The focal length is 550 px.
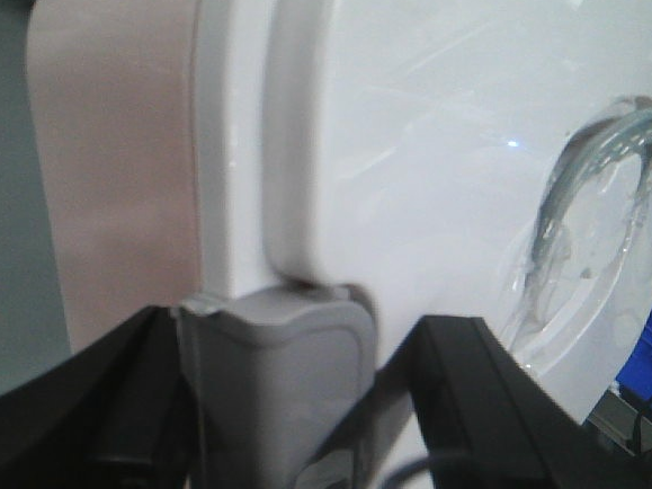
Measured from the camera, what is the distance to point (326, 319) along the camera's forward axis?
97mm

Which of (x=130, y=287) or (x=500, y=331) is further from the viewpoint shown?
(x=500, y=331)

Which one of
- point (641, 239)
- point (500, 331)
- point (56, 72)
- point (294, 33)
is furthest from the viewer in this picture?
point (641, 239)

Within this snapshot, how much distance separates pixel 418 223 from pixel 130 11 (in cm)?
6.4

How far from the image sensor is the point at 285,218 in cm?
9.5

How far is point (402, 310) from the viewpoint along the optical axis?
0.360 feet

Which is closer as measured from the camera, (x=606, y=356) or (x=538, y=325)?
(x=538, y=325)

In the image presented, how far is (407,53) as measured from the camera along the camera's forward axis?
100mm

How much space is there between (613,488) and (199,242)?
2.71 inches

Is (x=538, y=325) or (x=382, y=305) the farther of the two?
(x=538, y=325)

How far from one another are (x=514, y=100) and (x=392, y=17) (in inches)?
1.70

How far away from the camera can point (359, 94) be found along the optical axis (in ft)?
0.31

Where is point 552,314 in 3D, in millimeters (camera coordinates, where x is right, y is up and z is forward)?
(92, -29, 233)

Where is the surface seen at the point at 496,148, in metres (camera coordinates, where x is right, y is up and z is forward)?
(0.037, 0.021, 0.124)

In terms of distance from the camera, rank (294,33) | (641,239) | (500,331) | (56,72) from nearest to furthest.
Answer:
(294,33), (56,72), (500,331), (641,239)

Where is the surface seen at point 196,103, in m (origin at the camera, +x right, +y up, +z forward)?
(-0.021, 0.022, 0.087)

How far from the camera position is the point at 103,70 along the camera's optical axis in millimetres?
98

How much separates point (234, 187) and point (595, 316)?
264mm

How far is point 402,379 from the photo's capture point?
0.12m

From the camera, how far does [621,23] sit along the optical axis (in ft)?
0.53

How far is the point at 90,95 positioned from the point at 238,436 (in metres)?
0.07

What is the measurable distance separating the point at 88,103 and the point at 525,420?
3.63 inches

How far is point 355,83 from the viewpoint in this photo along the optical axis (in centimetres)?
9.2
